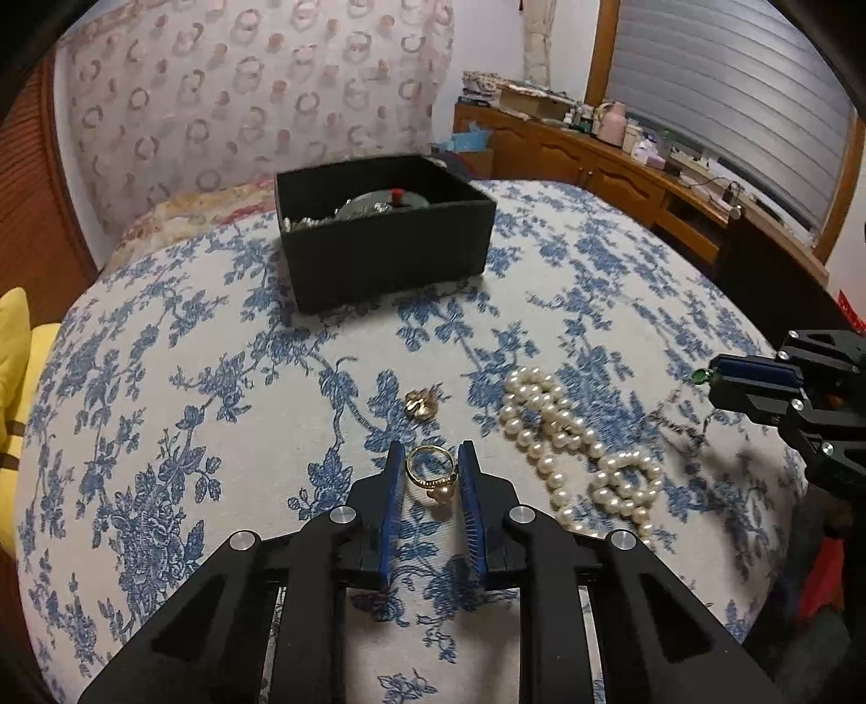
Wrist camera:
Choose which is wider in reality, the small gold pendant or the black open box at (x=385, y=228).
the black open box
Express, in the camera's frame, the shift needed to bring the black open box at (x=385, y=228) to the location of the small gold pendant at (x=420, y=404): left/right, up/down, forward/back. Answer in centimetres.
right 2.0cm, then down 9.1cm, then back 1.4cm
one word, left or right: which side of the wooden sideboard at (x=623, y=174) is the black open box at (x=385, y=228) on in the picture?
left
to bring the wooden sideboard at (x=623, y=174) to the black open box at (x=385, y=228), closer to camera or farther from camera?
closer
